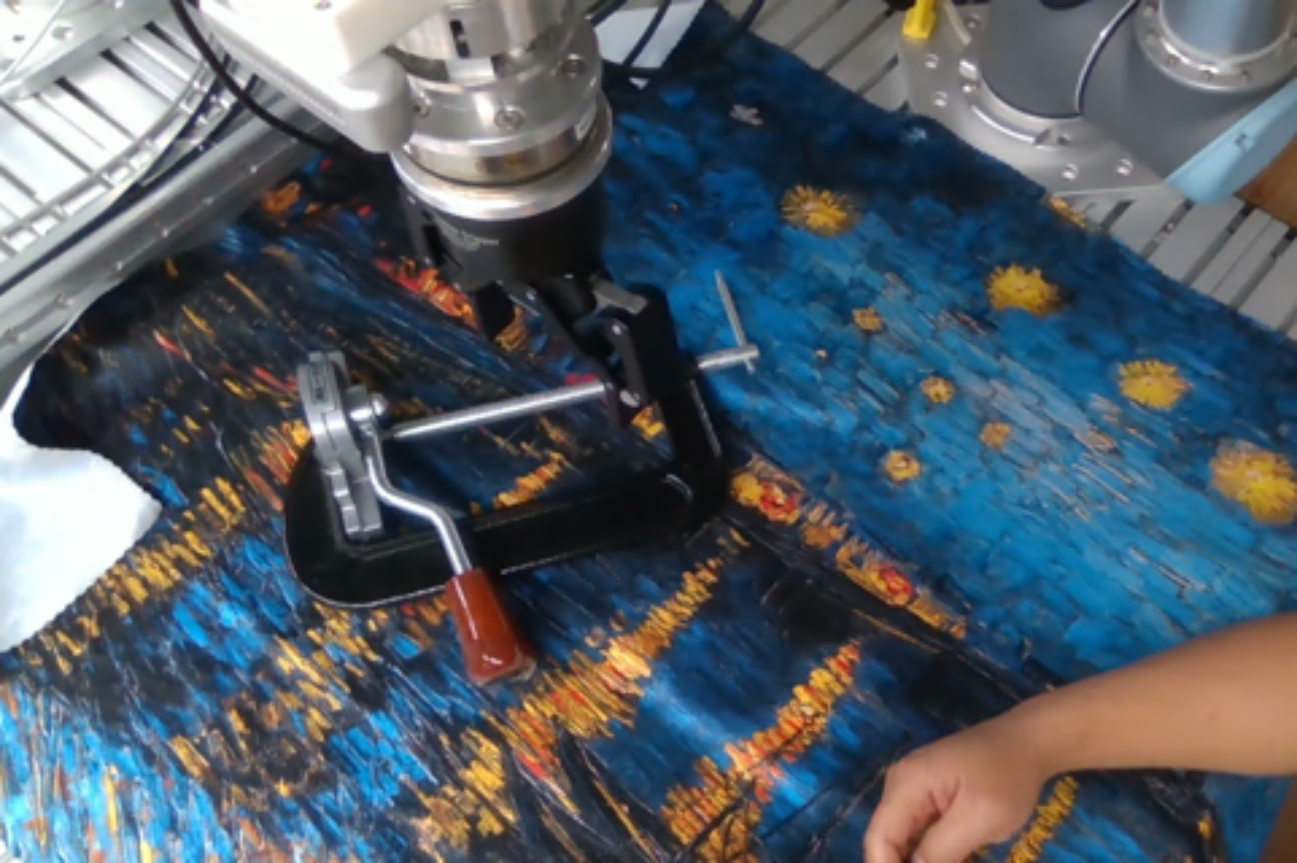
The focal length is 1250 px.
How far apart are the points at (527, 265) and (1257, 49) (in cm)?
53.3
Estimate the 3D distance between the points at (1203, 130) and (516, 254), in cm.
54.7
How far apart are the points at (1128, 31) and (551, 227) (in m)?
0.549
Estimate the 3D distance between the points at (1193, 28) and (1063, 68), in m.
0.133
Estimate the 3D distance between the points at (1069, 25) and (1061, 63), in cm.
2.7
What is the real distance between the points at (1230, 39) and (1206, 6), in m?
0.028
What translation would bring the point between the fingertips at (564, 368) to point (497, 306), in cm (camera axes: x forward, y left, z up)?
-0.2, 3.4, 3.2
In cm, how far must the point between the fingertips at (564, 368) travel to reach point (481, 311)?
5.0
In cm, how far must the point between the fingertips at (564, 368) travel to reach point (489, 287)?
5.5
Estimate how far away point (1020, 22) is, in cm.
93.2
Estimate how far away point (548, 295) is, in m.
0.559
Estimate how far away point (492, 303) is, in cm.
63.9
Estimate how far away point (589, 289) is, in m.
0.549
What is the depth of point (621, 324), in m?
0.536
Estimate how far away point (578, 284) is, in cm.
54.3
